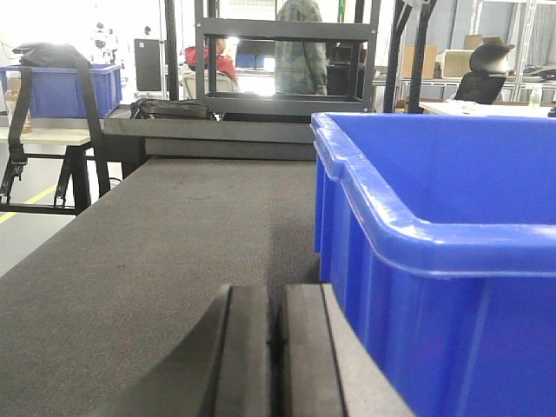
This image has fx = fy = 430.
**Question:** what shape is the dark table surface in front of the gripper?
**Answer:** it's a flat surface with straight edges, like a rectangle.

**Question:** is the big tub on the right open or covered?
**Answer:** open at the top

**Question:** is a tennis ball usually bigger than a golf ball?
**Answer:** yes, a tennis ball is quite a bit bigger than a golf ball.

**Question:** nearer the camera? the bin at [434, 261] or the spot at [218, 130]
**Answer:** The bin is closer.

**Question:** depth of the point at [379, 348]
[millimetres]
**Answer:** The point at [379, 348] sits about 208 millimetres away.

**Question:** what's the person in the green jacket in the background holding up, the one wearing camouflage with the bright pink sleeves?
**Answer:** the camouflage clothing doesn't have bright pink sleeves, it's mottled green and brown.

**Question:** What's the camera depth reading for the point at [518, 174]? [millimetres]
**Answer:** 484 millimetres, roughly.

